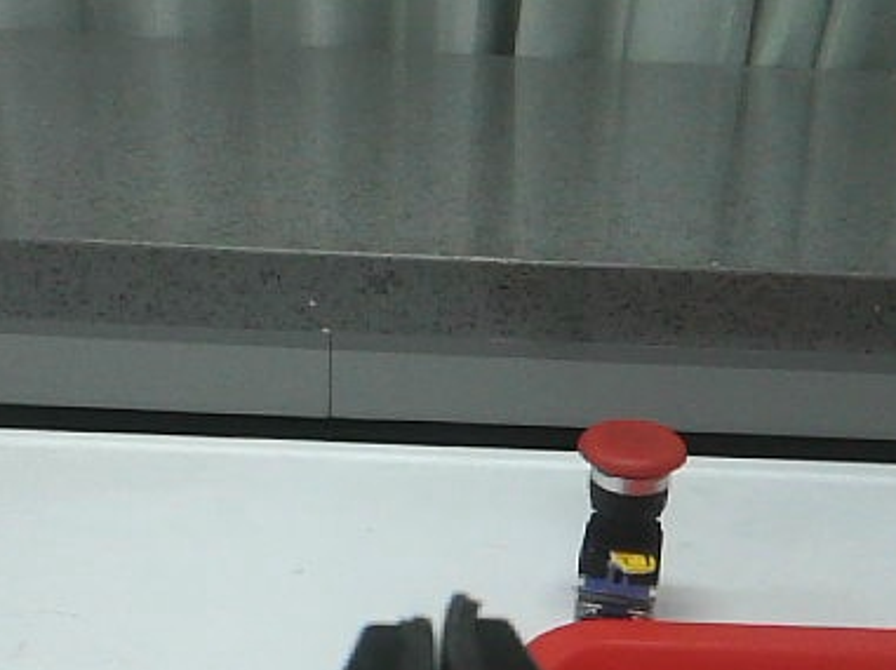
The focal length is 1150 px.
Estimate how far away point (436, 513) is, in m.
0.510
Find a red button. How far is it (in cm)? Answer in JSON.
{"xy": [624, 447], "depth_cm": 41.3}
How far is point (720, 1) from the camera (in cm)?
103.4
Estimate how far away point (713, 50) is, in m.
1.052
